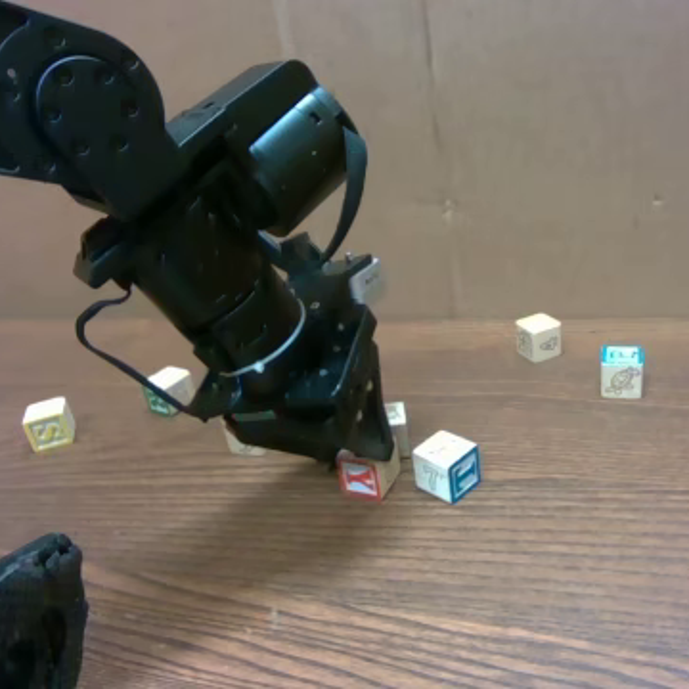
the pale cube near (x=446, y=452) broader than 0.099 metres No.
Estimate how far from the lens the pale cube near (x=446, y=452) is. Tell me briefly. The depth of the pale cube near (x=446, y=452) is 0.390 metres.
